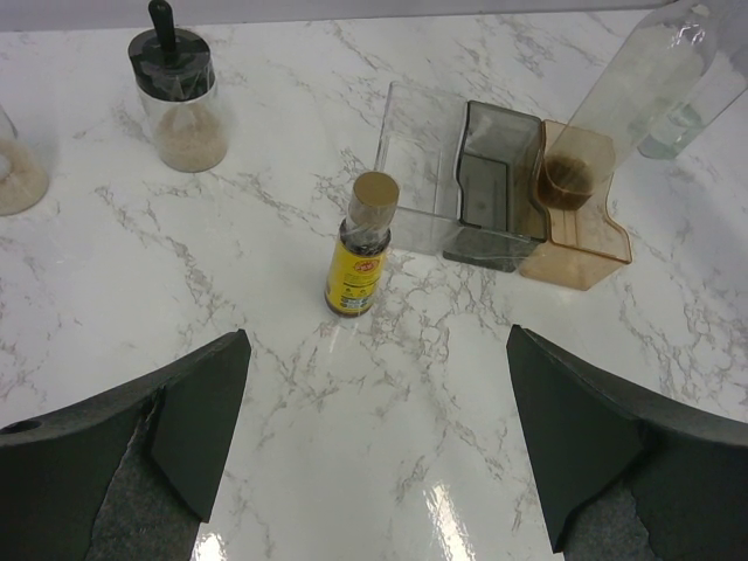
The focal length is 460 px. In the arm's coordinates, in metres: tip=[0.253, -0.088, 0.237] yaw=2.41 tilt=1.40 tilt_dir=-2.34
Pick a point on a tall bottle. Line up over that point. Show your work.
Tall bottle: pixel (669, 49)
Where the gripper would land: (328, 455)
Gap right in the image ≈ 0.229 m
Gap up in the image ≈ 0.262 m
Image right, in the arm's axes = (cos(yaw), sin(yaw)) = (cos(2.41), sin(2.41)) = (-0.744, 0.668)
Image up, in the arm's axes = (-sin(yaw), cos(yaw)) = (-0.668, -0.744)
Move = gap right × image right + gap up × image up = 0.229 × (-0.744, 0.668) + 0.262 × (-0.668, -0.744) = (-0.345, -0.042) m
Target = tip + move = (0.253, -0.088) + (-0.345, -0.042) = (-0.092, -0.130) m
Length of the move = √((-0.345)² + (-0.042)²) = 0.348 m
Lined up before the move (within 0.02 m)? 0.348 ≥ 0.02, so no
